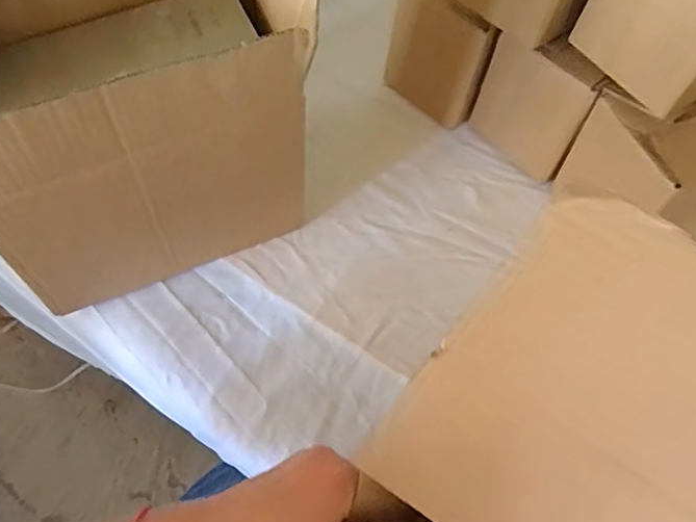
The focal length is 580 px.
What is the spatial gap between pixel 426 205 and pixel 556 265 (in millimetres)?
313

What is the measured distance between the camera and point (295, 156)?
0.440 meters

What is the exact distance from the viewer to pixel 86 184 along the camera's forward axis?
1.206 feet

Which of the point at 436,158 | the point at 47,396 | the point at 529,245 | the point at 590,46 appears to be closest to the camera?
the point at 529,245

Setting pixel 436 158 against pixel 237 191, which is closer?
pixel 237 191

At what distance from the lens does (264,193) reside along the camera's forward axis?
45.8cm

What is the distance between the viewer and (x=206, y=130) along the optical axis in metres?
0.373

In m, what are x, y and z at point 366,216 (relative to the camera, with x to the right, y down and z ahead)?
(0.015, -0.041, 0.547)

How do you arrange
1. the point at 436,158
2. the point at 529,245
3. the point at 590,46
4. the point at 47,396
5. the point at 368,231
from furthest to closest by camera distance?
the point at 47,396, the point at 436,158, the point at 368,231, the point at 590,46, the point at 529,245

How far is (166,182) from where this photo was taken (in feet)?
1.311

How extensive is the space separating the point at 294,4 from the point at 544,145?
285mm

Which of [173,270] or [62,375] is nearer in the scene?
[173,270]

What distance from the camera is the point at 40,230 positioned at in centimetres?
39.1

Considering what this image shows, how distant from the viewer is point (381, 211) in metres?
0.551

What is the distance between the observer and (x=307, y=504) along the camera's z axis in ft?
0.946

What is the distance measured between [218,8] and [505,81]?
0.891ft

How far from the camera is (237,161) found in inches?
16.21

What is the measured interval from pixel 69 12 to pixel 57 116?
15.2 cm

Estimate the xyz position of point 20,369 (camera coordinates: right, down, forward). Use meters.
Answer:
(-0.673, 0.224, 1.111)

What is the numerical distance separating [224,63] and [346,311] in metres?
0.237

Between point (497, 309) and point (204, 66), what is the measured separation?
0.685 ft

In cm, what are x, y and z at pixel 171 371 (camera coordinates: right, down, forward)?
(-14.9, 9.3, 47.1)

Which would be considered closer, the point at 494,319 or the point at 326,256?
the point at 494,319
